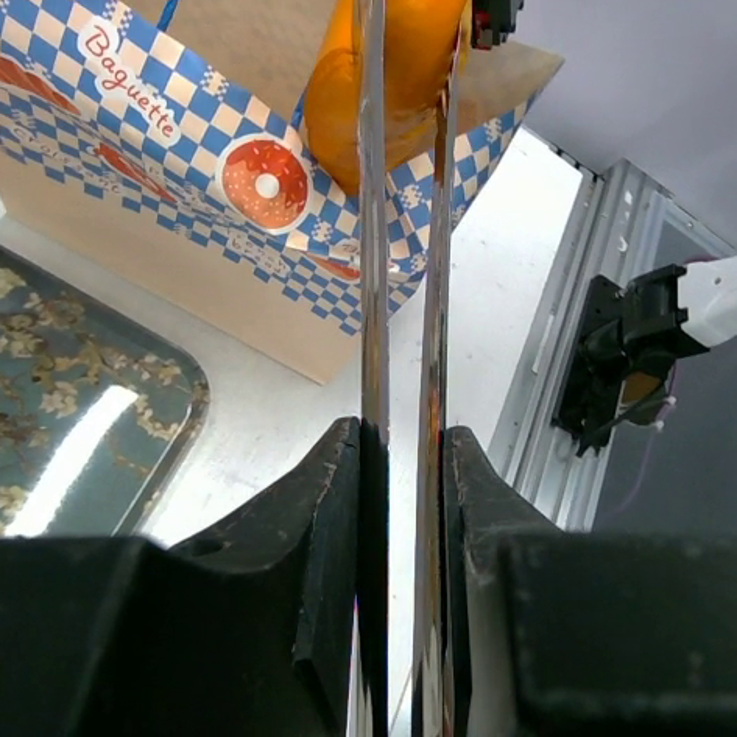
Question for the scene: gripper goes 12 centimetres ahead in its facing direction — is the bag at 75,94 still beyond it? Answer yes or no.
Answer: yes
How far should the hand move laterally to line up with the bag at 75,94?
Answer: About 168 millimetres left, I think.
